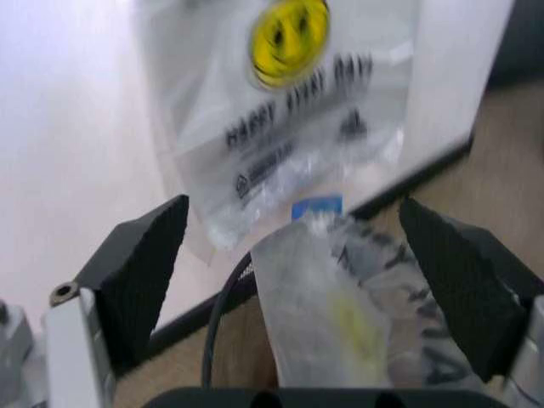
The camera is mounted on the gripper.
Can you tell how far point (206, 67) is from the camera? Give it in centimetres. In this image, the depth of point (206, 67) is roughly 28.5 cm.
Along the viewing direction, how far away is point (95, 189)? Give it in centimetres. The depth of point (95, 189) is 33.7 cm.
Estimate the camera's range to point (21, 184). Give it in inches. Measured from the camera, point (21, 184) is 11.8 in away.
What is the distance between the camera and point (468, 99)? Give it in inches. The distance from the camera to point (468, 99) is 23.9 in.
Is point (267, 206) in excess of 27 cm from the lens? Yes.
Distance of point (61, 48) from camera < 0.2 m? No.
